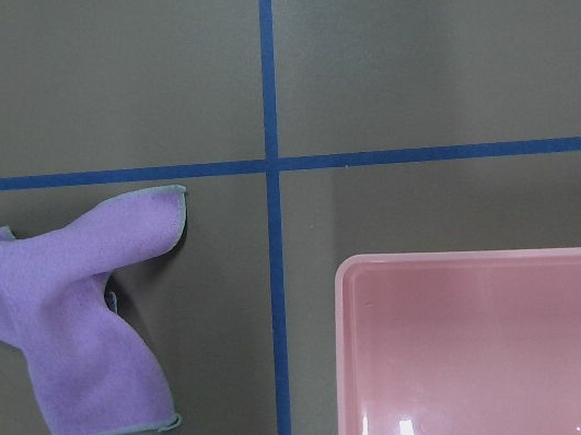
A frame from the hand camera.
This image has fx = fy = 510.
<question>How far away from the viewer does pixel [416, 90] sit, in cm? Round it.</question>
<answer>Roughly 38 centimeters.</answer>
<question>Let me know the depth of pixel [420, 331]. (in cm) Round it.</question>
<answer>About 37 centimeters.</answer>
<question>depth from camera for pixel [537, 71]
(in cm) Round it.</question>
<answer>Approximately 37 centimeters.</answer>
